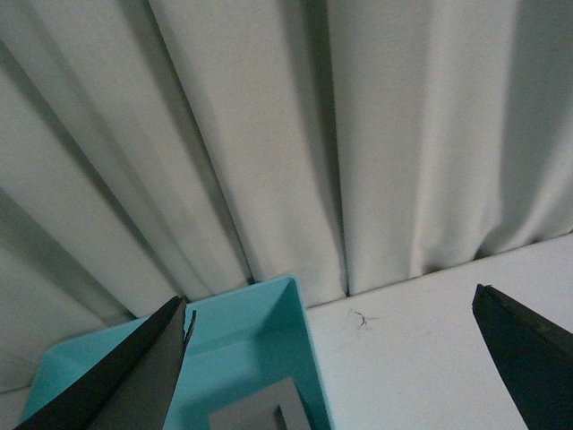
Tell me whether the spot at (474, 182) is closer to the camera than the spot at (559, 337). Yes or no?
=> no
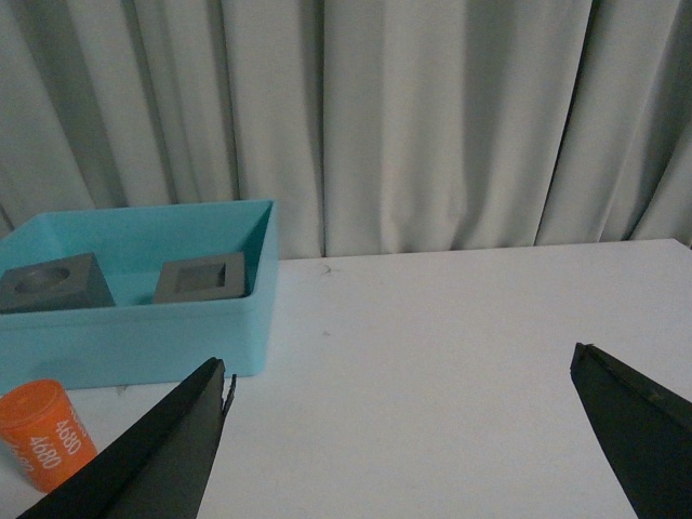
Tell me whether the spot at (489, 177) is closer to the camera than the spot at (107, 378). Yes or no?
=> no
